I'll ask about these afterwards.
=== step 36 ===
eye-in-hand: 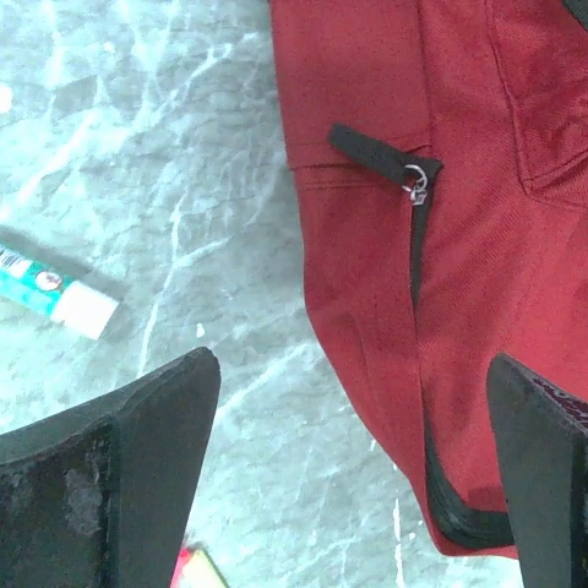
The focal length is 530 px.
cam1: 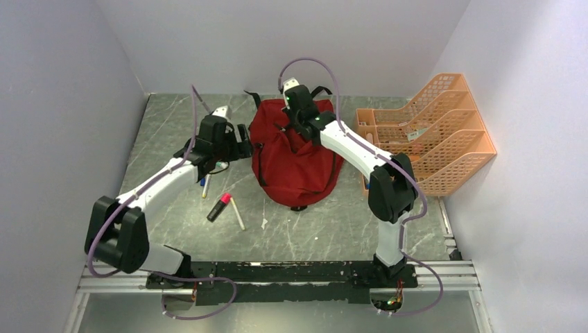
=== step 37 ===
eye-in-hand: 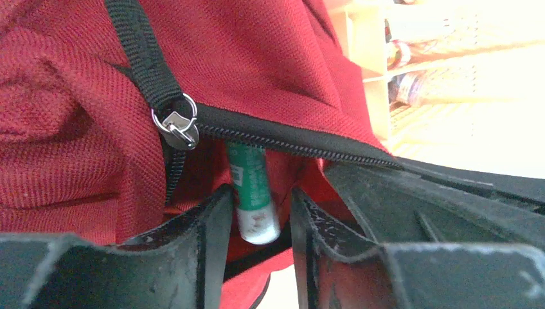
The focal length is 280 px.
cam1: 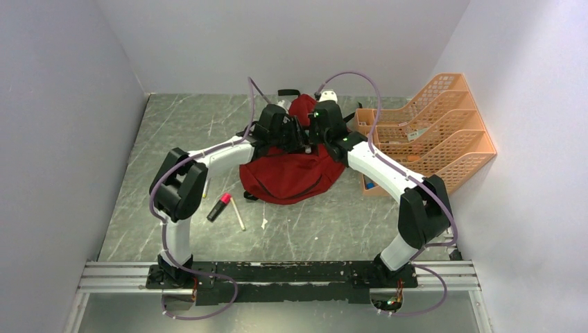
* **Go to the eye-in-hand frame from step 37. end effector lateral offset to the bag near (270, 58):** right 0.6 cm
